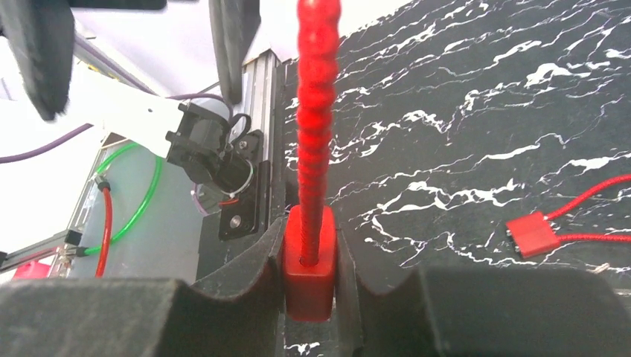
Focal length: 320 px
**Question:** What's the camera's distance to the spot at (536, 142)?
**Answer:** 33.5 centimeters.

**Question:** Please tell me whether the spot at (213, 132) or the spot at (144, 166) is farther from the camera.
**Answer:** The spot at (144, 166).

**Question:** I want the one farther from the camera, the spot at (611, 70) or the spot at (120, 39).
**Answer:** The spot at (120, 39).

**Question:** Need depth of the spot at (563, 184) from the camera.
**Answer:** 30.5 centimeters.

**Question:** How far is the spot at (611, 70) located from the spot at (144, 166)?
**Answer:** 79.6 centimeters.

